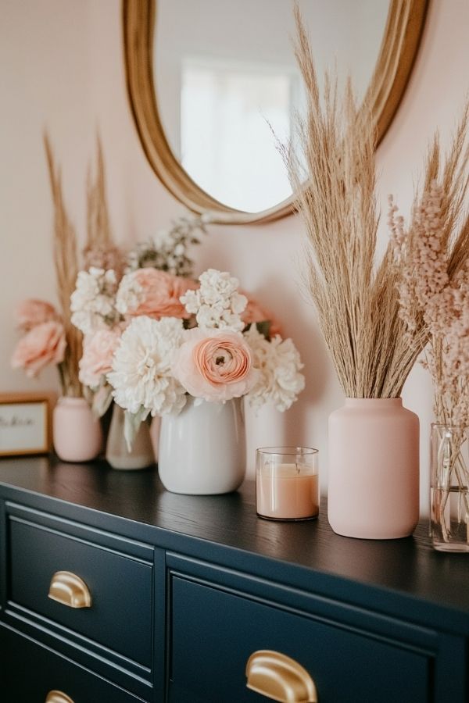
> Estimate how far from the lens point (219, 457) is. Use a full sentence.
Seen from the camera, point (219, 457) lies at a depth of 1.85 metres.
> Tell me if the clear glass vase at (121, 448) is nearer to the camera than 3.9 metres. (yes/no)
Yes.
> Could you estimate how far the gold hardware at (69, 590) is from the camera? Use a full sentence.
As far as I can tell, the gold hardware at (69, 590) is 1.79 metres from the camera.
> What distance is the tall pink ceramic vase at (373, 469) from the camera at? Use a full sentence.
The tall pink ceramic vase at (373, 469) lies at roughly 1.58 metres from the camera.
